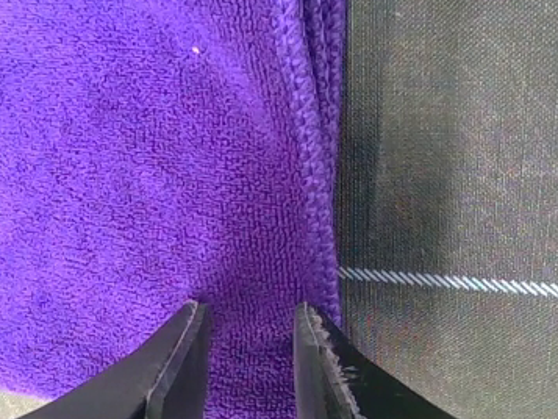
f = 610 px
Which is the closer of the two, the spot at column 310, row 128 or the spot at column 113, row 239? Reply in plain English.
The spot at column 310, row 128.
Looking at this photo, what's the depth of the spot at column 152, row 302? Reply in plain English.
Close to 0.155 m.
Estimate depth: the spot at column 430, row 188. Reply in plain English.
I'd estimate 0.138 m.
